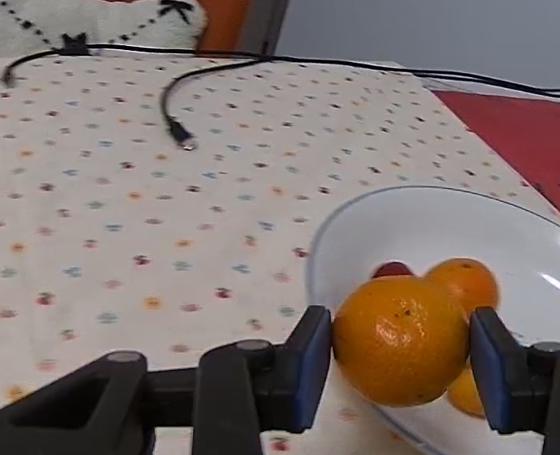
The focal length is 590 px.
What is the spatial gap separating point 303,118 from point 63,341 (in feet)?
0.914

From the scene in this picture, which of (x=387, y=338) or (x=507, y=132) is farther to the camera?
(x=507, y=132)

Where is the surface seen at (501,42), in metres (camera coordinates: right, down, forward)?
(0.425, -0.362, 1.055)

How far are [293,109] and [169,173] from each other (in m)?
0.151

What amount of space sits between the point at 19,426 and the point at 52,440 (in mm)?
13

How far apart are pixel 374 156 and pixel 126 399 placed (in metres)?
0.371

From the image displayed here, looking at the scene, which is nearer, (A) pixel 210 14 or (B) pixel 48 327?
(B) pixel 48 327

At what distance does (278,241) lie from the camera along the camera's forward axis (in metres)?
0.332

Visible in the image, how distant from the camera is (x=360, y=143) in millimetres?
450

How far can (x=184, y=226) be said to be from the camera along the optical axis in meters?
0.322

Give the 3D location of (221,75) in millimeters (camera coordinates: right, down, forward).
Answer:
(-53, -128, 494)

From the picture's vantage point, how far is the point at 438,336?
140 millimetres

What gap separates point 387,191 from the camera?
321 millimetres

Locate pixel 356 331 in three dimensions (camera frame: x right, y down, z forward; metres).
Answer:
(0.019, 0.026, 0.146)

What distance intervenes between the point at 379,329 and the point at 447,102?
0.480 m

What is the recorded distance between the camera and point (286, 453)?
0.226 meters

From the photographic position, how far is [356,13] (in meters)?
1.474

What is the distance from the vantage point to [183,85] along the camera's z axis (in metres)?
0.461

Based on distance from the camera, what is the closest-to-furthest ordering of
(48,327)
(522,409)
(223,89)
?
(522,409)
(48,327)
(223,89)

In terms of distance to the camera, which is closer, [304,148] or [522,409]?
[522,409]

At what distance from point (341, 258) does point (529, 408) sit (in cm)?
18.8

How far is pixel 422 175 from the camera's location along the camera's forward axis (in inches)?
17.01

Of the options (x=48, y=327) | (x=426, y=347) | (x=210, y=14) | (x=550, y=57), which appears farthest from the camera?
(x=550, y=57)
